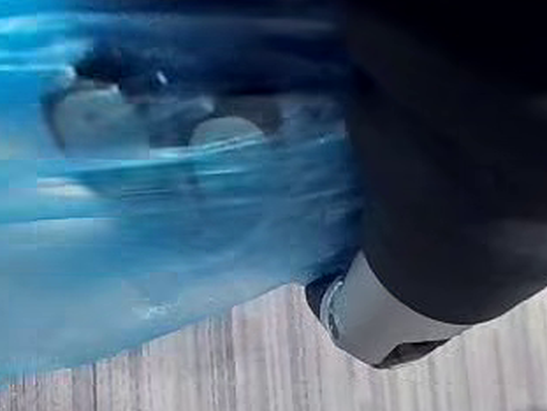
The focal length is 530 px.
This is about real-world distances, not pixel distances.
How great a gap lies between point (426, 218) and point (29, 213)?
3.20 inches

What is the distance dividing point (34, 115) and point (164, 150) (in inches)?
0.86

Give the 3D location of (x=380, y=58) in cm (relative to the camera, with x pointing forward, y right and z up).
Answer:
(6.5, 1.3, 1.7)

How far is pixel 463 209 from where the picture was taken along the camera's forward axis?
0.244 feet

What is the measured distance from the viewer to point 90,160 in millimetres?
109

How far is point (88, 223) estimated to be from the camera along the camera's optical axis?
0.392 feet

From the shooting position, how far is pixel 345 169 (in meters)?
0.11

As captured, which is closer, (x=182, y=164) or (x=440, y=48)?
(x=440, y=48)

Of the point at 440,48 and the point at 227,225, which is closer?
the point at 440,48

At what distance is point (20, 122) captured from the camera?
0.10 meters

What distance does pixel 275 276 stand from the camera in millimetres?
152

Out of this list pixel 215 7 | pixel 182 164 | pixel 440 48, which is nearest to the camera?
pixel 440 48

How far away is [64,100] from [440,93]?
69mm

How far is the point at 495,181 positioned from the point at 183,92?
5.8 centimetres

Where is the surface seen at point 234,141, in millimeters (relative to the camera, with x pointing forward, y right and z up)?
(106, -7, 12)

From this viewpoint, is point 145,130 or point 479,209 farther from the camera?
point 145,130

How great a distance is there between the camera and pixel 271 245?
0.417ft

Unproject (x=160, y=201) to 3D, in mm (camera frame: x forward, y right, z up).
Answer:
(115, -22, 1)

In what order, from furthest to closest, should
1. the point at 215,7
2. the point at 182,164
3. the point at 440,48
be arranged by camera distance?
the point at 182,164 > the point at 215,7 > the point at 440,48

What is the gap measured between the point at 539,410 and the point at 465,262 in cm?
115.6

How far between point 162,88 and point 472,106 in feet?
0.19

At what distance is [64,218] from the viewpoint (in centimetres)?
11.9

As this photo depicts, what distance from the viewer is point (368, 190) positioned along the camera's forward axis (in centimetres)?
8.9
